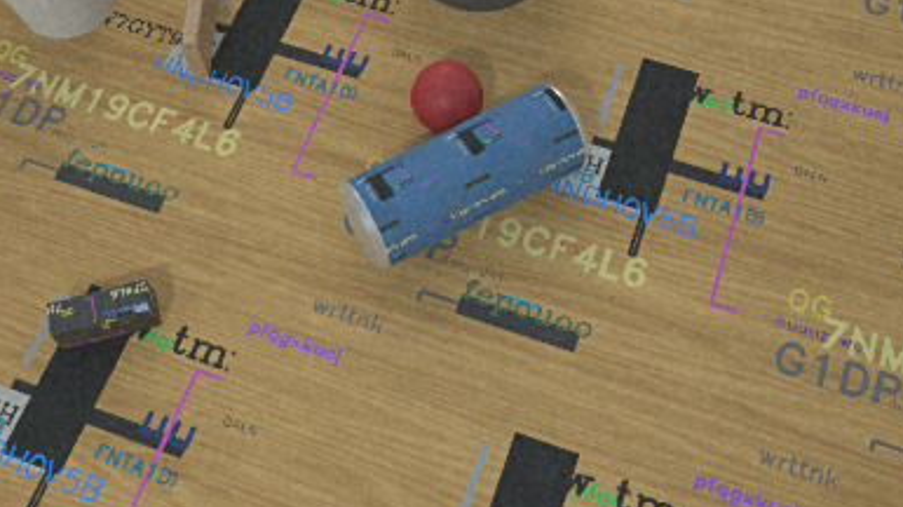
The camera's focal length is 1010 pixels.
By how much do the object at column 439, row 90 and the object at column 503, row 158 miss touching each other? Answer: 0.2 inches
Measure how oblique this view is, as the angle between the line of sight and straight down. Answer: 25 deg
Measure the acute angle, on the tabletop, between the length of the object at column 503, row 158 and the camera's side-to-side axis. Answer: 30 deg
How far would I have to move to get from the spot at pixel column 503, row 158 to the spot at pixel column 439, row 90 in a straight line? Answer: 2.4 inches
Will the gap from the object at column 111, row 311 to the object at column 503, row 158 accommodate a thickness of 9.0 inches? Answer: no
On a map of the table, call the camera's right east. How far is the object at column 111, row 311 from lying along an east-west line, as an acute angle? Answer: 15 deg
